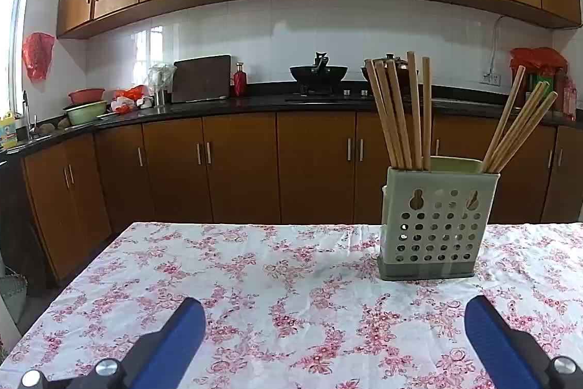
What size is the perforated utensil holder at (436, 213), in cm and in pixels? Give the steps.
Physical size: about 15.2 cm
Edges: (432, 279), (443, 156)
Size in the image = sqrt((443 - 432)^2 + (279 - 156)^2) = 123 px
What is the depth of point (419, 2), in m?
1.64
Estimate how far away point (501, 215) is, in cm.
161.3
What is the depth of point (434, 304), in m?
0.33
